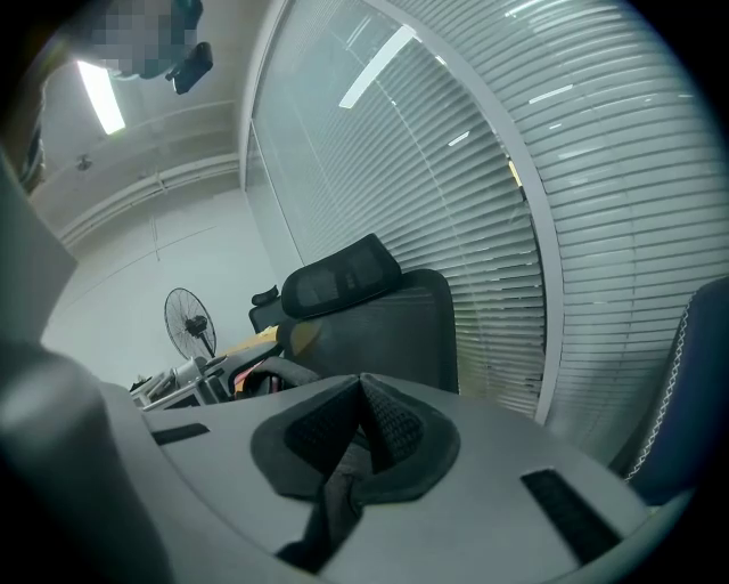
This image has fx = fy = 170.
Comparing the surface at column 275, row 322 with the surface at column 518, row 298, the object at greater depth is the surface at column 275, row 322.
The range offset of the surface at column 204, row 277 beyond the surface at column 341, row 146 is 108.9 centimetres.
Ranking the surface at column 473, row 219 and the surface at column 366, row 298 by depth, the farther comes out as the surface at column 366, row 298.
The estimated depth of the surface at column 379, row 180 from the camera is 42.4 centimetres.
